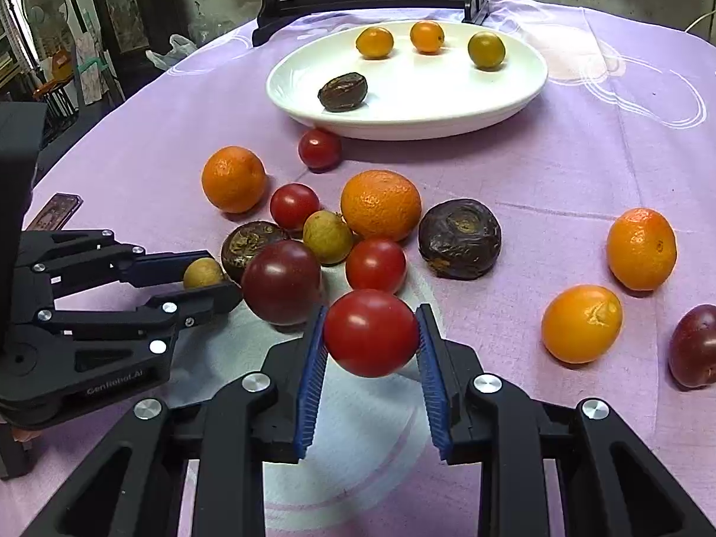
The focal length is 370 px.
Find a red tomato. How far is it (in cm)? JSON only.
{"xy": [370, 330], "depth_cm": 10.2}
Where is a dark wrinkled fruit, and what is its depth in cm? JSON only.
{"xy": [459, 234], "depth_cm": 17.7}
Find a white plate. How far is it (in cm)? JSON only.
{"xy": [420, 96], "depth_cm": 30.9}
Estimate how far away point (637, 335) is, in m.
0.14
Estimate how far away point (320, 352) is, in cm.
9.9
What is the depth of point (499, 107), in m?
0.22
